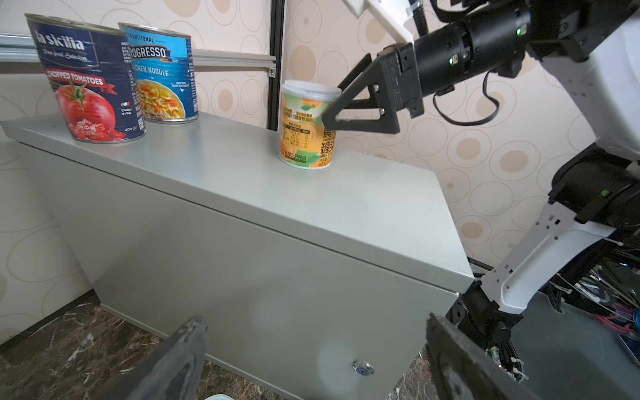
[request] Checking: how far is the white lid at column 311, row 89 from the small lock at column 362, row 367 in centimeters?
[reply] 30.6 cm
[request] Checking: how far is pixel column 342, row 385 from pixel column 208, row 332 in centimeters?
[reply] 21.7 cm
[request] Checking: how far is pixel column 113, row 314 from pixel column 445, row 384 in centimeters?
[reply] 59.7 cm
[request] Checking: how far is pixel column 249, row 306 from pixel column 523, row 24 in centimeters?
[reply] 39.9 cm
